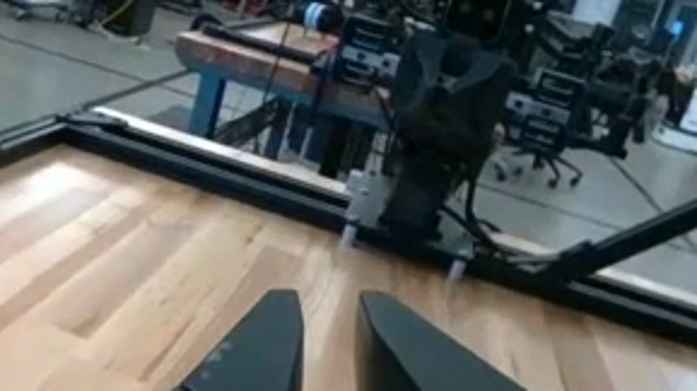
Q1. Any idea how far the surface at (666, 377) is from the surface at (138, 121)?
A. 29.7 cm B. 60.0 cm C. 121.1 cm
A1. B

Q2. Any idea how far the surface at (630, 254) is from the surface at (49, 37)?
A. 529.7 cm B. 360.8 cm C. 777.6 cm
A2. A

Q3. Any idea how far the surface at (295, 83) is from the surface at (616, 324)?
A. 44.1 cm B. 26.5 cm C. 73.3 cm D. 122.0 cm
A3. D

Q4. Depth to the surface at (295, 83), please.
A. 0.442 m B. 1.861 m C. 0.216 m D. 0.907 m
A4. B

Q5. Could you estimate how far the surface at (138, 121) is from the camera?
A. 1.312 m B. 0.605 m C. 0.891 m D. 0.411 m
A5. C

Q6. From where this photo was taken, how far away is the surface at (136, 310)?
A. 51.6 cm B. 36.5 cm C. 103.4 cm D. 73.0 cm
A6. A

